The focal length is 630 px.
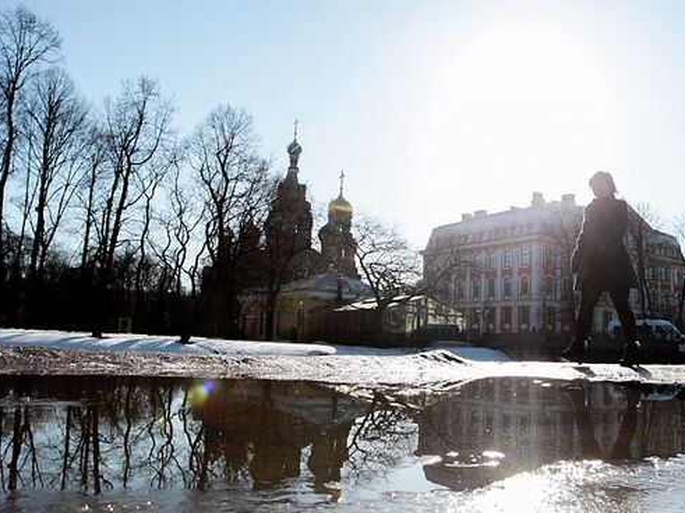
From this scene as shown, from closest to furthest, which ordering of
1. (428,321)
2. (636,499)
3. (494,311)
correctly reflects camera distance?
(636,499), (428,321), (494,311)

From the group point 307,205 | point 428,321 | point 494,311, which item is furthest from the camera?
point 494,311

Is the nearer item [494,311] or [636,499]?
[636,499]

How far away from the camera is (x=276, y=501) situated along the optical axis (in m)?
2.01

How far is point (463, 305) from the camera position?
248 feet

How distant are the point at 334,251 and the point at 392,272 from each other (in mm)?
18346

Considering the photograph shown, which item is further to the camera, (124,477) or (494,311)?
(494,311)

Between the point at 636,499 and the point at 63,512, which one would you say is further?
the point at 636,499

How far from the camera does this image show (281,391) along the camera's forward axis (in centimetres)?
558

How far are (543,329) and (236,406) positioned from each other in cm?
6179

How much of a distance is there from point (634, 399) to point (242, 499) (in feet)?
13.8

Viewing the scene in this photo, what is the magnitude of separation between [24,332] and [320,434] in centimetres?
1938

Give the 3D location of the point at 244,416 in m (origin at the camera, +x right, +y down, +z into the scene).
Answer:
(-0.61, 0.99, 3.86)

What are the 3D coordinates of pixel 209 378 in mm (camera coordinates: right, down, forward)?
(-1508, 1389, 7076)

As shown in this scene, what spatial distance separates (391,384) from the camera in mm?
6786

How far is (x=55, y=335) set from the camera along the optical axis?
1960 cm

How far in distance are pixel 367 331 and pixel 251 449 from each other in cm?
3977

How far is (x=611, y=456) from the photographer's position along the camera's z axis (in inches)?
116

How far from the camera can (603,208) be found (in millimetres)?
8168

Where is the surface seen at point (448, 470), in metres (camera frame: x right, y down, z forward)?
(0.44, 0.88, 2.59)

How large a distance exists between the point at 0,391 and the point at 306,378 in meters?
3.34

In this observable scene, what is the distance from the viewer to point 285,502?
2.01m

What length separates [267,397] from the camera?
16.3ft
